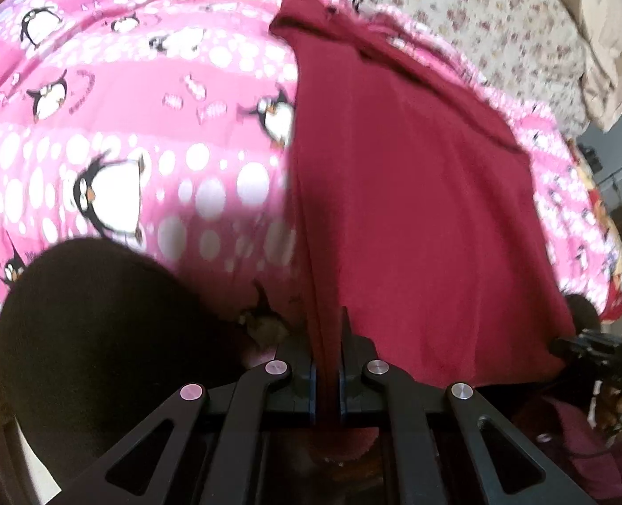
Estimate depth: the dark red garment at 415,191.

about 17.4 cm

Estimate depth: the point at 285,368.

about 7.6 cm

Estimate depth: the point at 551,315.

about 19.3 cm

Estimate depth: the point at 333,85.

about 17.1 cm

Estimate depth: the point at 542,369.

about 17.9 cm

